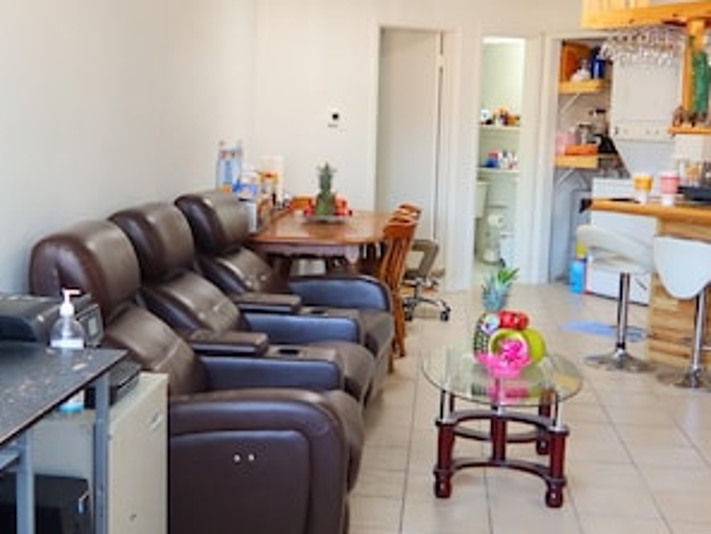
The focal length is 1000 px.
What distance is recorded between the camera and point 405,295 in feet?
25.5

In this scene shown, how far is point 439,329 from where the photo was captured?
22.7 feet

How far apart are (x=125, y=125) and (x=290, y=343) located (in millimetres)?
1197

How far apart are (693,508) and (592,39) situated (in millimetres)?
5626

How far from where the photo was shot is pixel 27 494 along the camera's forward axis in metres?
2.13

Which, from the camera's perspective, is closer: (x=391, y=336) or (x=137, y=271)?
(x=137, y=271)

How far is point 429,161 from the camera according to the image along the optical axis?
822 centimetres

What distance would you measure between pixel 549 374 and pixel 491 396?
35 cm

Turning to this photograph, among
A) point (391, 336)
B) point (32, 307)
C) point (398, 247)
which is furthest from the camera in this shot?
point (398, 247)

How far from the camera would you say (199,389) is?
3.51 metres

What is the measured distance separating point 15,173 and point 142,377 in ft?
3.01

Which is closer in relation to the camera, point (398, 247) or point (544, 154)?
point (398, 247)

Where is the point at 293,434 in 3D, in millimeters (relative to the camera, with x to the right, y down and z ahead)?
(-178, 470, 2804)

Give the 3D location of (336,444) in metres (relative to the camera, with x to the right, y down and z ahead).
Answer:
(-0.06, 0.50, 2.82)

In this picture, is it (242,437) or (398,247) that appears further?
(398,247)

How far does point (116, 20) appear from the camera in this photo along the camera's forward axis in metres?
4.09

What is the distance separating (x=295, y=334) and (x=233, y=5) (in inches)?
112

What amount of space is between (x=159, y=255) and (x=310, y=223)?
232cm

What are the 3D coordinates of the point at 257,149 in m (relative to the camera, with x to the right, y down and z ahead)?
(-0.73, -0.87, 7.33)

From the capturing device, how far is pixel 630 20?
6.12m

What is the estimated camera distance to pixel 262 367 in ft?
11.7

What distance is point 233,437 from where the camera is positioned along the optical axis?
2.83 metres

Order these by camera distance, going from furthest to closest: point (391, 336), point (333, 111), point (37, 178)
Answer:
point (333, 111) → point (391, 336) → point (37, 178)
